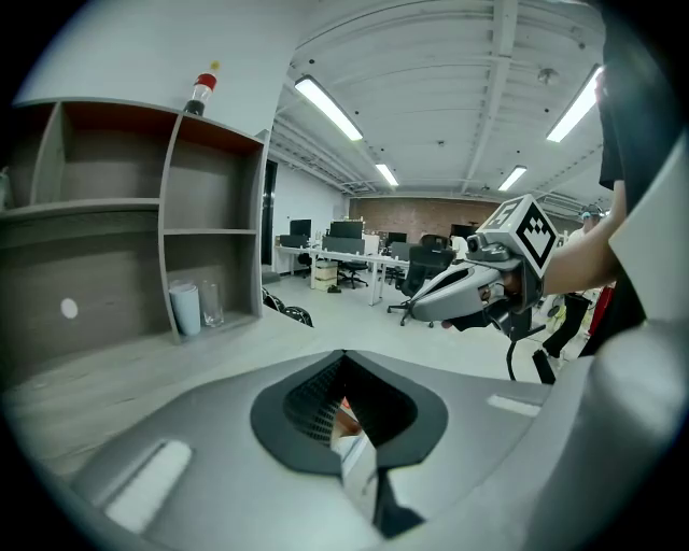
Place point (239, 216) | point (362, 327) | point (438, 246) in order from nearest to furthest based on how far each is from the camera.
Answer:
point (239, 216) < point (438, 246) < point (362, 327)

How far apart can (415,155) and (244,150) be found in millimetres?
3582

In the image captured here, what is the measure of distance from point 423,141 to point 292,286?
369.0 centimetres

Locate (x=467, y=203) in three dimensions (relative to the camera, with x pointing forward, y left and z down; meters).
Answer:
(3.725, -3.462, -1.921)

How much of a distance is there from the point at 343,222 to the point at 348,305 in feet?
4.518

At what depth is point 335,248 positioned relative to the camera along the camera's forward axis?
2.748m

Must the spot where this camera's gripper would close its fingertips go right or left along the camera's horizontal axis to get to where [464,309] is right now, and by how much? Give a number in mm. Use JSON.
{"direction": "right", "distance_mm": 124}

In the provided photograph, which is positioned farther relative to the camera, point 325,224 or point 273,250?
point 325,224

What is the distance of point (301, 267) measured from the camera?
427.5 cm

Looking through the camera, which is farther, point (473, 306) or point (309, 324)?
point (309, 324)

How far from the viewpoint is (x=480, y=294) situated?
5.64 inches

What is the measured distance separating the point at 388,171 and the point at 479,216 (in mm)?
2910

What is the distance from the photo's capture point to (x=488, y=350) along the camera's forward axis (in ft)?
4.417

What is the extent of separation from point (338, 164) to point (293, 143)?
1104 millimetres

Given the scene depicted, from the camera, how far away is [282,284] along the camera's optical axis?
324.1 centimetres

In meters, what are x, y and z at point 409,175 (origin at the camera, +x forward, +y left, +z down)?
(3.759, -1.722, -2.546)

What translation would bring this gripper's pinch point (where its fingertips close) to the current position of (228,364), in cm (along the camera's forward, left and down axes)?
(16.7, 25.4, 14.4)

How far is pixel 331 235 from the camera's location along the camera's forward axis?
111.61 inches

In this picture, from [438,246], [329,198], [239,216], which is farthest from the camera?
[329,198]

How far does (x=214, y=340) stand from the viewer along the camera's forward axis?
0.339m

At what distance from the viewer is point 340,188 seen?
15.440 ft

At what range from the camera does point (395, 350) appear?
146.3cm

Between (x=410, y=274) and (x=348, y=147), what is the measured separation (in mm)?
2819

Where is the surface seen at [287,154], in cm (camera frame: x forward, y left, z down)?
(297.6, 122.2, -256.4)

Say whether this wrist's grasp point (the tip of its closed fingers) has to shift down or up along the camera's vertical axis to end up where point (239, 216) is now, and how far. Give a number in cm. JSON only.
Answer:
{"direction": "up", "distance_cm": 23.9}

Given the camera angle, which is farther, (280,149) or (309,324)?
(280,149)

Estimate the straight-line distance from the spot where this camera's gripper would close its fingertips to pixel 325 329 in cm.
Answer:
176.1
